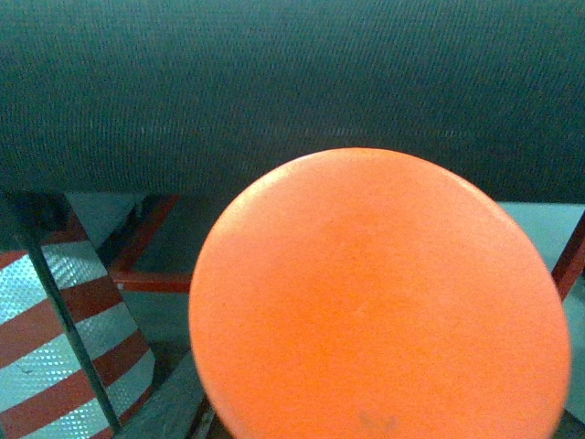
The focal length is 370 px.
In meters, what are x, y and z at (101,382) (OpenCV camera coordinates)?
(-0.302, 0.242, 0.565)

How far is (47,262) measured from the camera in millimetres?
475

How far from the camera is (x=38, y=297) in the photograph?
0.478 meters

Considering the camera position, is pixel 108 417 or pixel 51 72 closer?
pixel 51 72

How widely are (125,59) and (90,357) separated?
54.3cm

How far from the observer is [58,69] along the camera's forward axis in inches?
5.25

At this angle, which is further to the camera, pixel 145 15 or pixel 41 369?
pixel 41 369

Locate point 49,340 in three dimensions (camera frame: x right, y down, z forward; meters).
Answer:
(-0.344, 0.159, 0.508)

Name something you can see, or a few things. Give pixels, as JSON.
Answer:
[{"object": "smooth orange disc", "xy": [379, 303]}]

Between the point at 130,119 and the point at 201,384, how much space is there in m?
0.108

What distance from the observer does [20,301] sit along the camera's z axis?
0.476m

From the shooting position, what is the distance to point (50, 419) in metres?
0.569

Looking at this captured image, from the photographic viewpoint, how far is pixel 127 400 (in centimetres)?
63.3

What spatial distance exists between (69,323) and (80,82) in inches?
18.99

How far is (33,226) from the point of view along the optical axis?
457mm

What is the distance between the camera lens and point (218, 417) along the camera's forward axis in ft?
0.208

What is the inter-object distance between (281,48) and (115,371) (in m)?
0.635

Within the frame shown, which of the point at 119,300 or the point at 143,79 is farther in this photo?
the point at 119,300
